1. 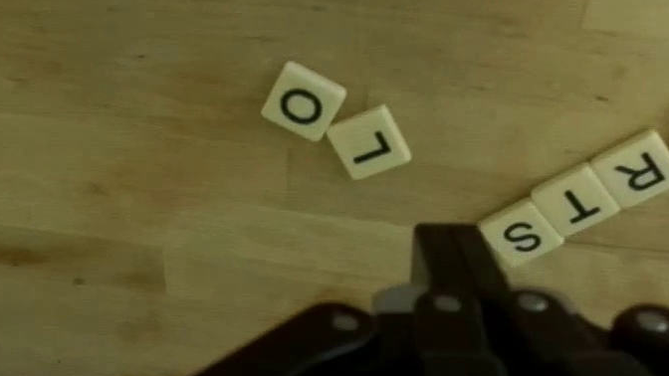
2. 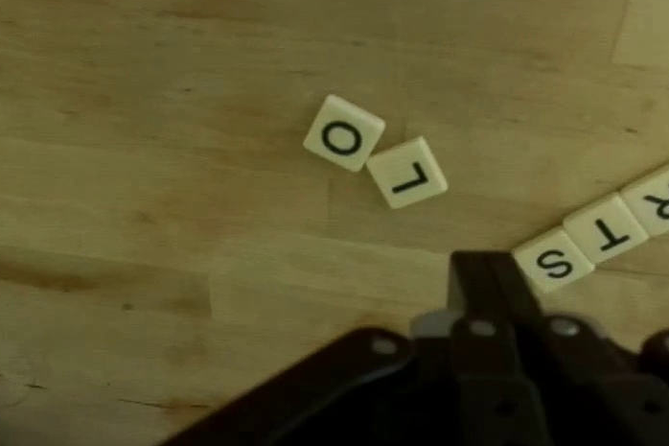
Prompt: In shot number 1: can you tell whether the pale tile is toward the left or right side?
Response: Right.

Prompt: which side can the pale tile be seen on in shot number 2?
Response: Right.

